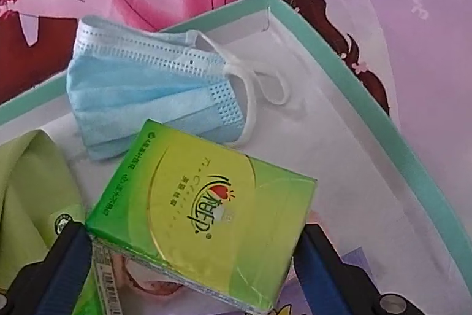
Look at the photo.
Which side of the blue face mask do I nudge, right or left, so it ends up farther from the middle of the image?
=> Right
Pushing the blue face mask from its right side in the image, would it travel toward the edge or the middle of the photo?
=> The edge
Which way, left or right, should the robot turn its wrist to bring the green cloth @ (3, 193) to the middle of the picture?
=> Left
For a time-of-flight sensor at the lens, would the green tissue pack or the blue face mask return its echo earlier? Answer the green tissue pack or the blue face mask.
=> The green tissue pack
